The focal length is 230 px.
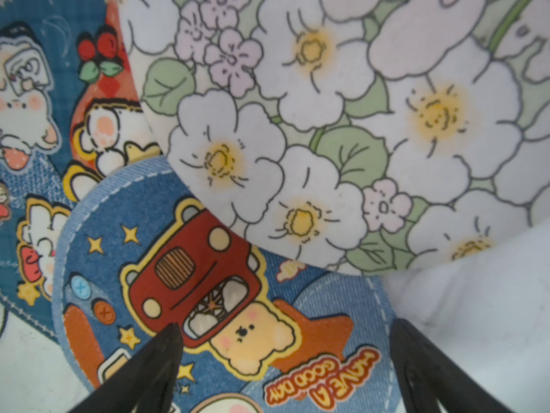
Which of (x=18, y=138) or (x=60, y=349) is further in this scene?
(x=60, y=349)

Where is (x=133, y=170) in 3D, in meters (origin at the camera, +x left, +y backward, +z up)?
(0.064, -0.108, 0.015)

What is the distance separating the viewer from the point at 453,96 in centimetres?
7.3

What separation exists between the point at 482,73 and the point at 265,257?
0.098 m

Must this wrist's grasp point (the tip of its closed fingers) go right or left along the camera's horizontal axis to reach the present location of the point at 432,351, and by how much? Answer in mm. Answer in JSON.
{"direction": "right", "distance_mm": 46}

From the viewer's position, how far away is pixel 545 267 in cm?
8.0

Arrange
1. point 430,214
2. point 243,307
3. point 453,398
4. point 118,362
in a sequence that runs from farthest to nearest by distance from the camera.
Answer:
point 118,362 → point 243,307 → point 430,214 → point 453,398

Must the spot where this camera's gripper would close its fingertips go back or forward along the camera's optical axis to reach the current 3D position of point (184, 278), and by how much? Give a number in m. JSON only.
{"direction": "forward", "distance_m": 0.018}

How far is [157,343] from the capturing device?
0.084 m

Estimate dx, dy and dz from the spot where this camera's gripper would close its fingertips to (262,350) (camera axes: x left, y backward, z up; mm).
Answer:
(11, -18, -16)

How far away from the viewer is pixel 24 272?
0.141 metres

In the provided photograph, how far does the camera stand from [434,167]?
0.079 metres

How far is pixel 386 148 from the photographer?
0.081 m

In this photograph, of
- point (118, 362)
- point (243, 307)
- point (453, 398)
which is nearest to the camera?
point (453, 398)

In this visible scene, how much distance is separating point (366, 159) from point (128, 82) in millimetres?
102

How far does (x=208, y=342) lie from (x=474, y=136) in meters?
0.140

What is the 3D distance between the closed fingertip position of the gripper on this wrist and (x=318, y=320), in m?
0.017

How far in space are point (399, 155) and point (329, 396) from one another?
108mm

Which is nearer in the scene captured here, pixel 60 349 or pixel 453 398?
pixel 453 398

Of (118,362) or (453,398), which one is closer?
(453,398)

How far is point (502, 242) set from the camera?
0.266 feet

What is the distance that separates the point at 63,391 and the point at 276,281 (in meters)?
0.176

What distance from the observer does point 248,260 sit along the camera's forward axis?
0.344 ft

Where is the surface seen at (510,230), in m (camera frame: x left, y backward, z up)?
(-0.084, -0.079, -0.008)

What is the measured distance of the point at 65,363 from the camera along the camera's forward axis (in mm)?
155

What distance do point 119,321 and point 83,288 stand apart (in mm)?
25

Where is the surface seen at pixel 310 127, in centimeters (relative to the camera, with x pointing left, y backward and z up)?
(-1.3, -8.5, 2.8)
